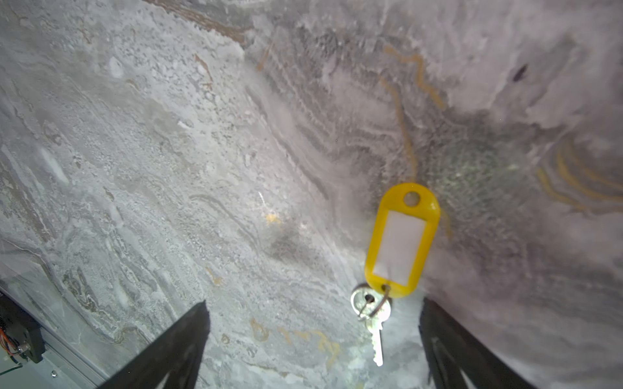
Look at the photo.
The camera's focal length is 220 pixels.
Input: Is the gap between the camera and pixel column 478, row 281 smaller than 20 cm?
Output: yes
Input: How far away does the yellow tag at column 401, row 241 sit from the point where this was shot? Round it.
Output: About 9 cm.
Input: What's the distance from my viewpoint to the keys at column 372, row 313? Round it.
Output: Maybe 10 cm.
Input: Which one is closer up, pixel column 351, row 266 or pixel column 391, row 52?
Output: Pretty sure it's pixel column 391, row 52.
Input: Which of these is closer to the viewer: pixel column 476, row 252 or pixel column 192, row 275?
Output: Pretty sure it's pixel column 476, row 252.
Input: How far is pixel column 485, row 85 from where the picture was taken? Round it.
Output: 7 cm from the camera.
